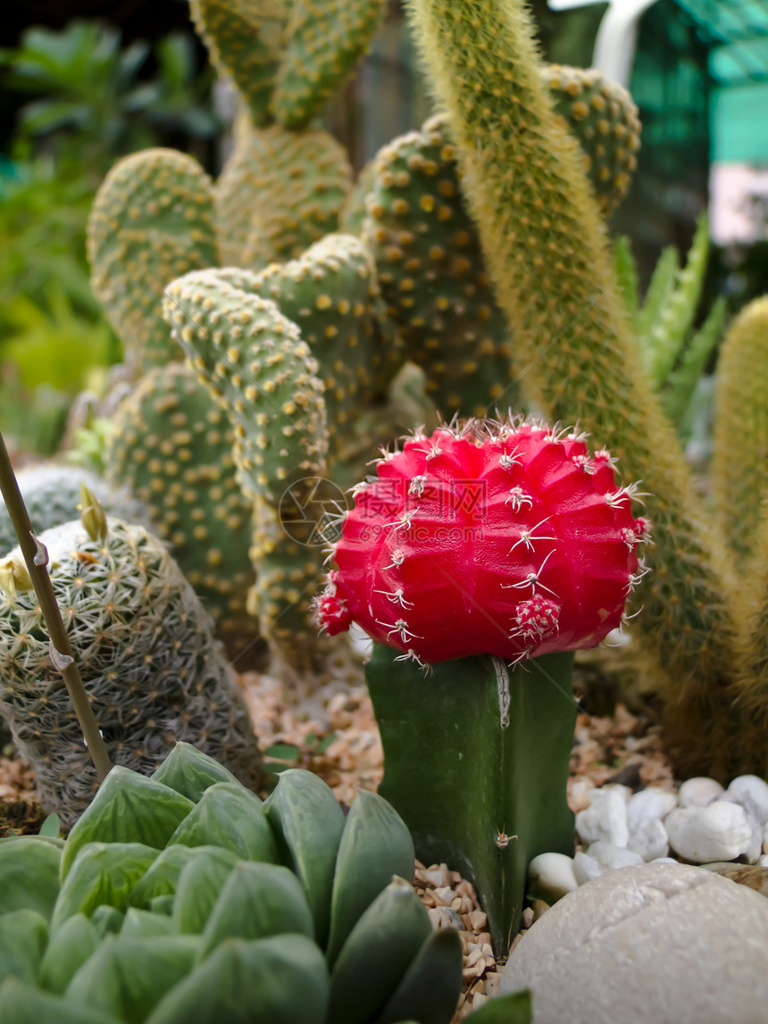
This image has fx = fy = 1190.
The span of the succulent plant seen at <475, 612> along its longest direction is 7.9 cm.
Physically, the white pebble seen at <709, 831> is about 1.4 cm in length.
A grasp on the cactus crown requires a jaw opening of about 4.7 cm.
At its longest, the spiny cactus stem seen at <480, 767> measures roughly 4.6 cm.
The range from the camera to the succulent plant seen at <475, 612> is 17.4 cm.
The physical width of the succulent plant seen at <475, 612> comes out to 4.3 cm.
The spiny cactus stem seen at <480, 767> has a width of 3.2 cm.
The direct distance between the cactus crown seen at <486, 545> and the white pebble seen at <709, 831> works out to 6.8 cm.
